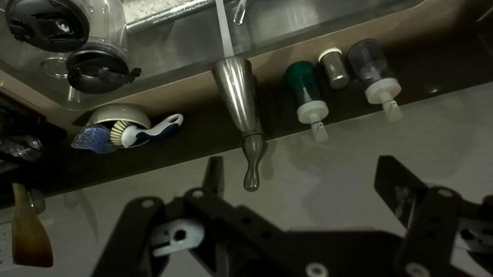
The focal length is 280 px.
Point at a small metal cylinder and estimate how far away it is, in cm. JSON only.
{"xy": [335, 68], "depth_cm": 54.8}
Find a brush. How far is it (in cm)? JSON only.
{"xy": [133, 137], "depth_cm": 61.0}
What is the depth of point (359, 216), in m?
0.536
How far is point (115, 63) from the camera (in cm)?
48.8
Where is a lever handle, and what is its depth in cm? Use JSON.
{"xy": [252, 165], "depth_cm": 48.2}
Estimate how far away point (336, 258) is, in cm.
8.3
